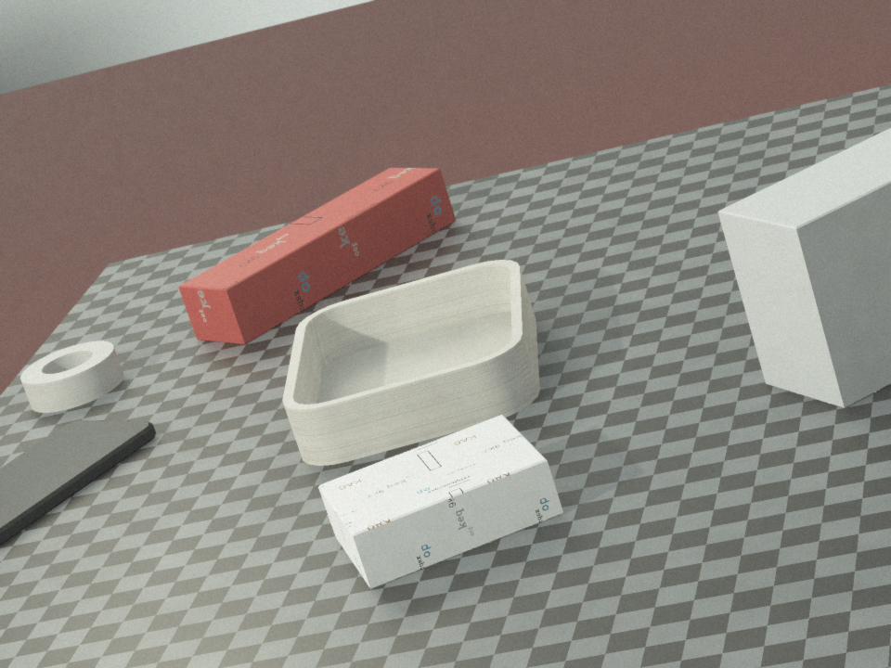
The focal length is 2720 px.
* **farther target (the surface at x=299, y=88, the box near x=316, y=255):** The surface at x=299, y=88
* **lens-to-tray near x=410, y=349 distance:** 4.9 feet
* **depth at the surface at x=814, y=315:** 4.1 feet
